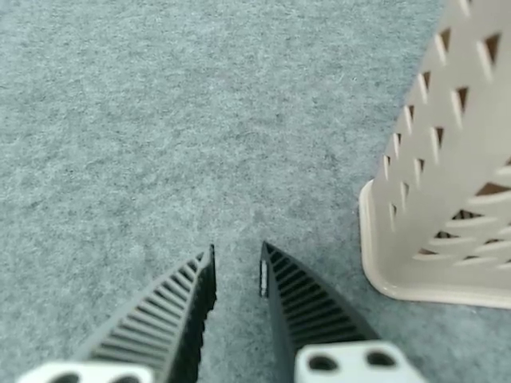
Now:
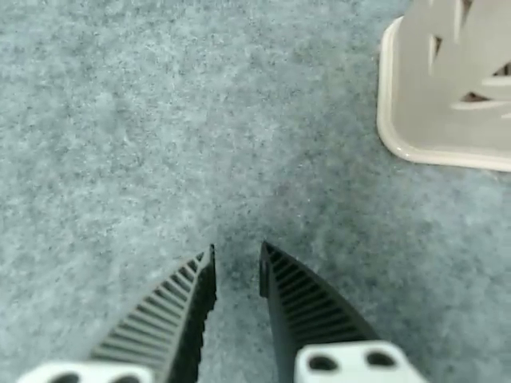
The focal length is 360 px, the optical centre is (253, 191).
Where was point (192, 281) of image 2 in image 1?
on the gripper
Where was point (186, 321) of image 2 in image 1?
on the gripper
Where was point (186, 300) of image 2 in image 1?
on the gripper
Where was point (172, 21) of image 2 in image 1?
[191, 189]
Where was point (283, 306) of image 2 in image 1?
on the gripper
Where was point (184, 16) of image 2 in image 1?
[199, 185]
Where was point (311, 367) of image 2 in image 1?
on the gripper
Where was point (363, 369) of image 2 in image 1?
on the gripper
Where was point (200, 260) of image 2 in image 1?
on the gripper
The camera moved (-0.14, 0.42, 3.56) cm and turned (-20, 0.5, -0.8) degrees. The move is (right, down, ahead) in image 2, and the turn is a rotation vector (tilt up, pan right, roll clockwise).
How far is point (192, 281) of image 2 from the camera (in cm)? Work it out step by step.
Same point in image 1: it moves with the camera, so can't triangulate
Depth by eye ≈ 10.9 cm
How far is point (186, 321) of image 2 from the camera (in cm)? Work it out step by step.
Same point in image 1: it moves with the camera, so can't triangulate
Depth by eye ≈ 9.1 cm
